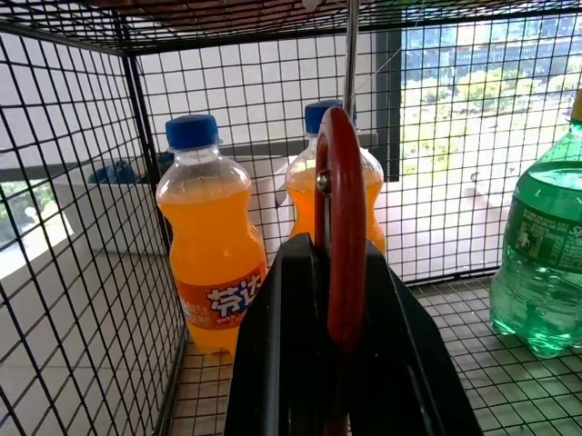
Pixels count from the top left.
A gripper closing on the cap near 188,132 needs an opening of about 2 cm.
In real life, the cap near 188,132 is about 3 cm long.
The distance between the camera and the red label near 211,306 comes out to 22 cm.
Taking depth into account, the red label near 211,306 and the cap near 188,132 are 10 cm apart.
